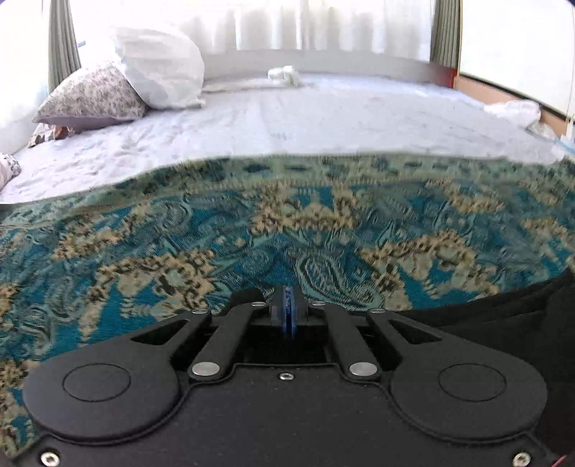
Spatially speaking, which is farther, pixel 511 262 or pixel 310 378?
pixel 511 262

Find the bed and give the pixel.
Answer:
(323,119)

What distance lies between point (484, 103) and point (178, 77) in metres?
1.34

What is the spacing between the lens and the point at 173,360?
62 millimetres

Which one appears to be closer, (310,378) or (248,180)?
(310,378)

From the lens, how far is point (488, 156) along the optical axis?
42.3 centimetres

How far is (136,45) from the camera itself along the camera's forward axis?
21.74 inches

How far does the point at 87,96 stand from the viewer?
0.59 metres

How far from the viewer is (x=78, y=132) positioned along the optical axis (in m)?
0.66

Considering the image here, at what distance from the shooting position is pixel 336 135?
462 mm

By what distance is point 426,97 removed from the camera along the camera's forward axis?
88.6 cm

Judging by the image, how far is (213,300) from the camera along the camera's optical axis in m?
0.18

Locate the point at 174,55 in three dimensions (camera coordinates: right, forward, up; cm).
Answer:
(-34.9, 66.3, 53.4)

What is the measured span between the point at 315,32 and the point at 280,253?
140.5 cm

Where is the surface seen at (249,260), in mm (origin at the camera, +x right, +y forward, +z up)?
(-29, 215, -27)

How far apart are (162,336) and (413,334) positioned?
0.272ft

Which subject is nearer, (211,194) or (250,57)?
(211,194)

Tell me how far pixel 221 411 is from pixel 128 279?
0.19 metres
